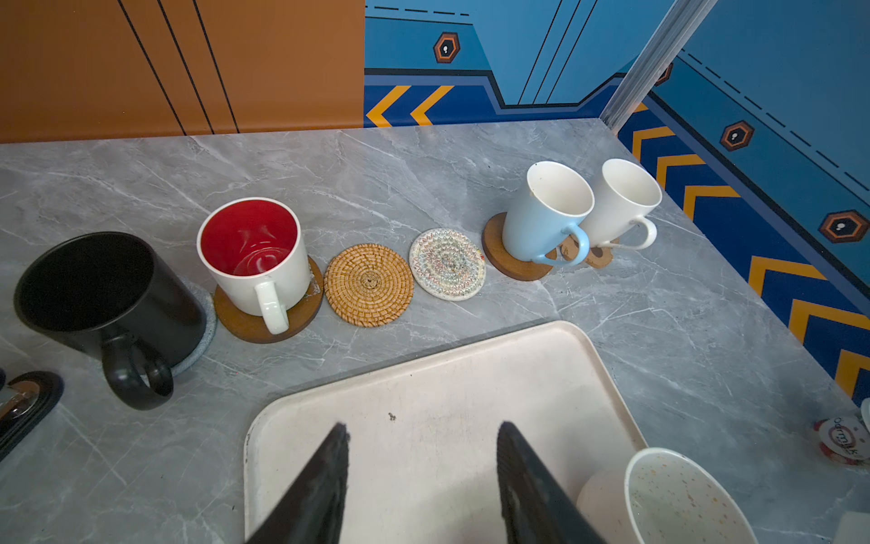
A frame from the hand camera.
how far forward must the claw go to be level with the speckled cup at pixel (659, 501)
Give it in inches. about 3.5 inches
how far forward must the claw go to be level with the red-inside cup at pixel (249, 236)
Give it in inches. about 9.2 inches
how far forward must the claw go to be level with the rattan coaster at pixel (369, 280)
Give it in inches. about 10.5 inches
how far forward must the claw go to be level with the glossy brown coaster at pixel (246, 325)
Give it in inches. about 7.7 inches
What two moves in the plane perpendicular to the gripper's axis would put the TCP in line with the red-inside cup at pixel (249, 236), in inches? left 6.9 inches; down 1.1 inches
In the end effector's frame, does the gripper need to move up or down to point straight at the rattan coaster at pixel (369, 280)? down
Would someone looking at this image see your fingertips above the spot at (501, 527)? yes
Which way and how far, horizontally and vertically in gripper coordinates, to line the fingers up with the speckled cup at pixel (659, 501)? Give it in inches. right 8.2 inches; down 8.0 inches
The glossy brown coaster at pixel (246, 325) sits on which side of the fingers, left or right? left
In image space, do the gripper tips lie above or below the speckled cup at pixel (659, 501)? above
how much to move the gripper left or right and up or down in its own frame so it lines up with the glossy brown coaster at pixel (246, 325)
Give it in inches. left 7.1 inches; down 4.1 inches
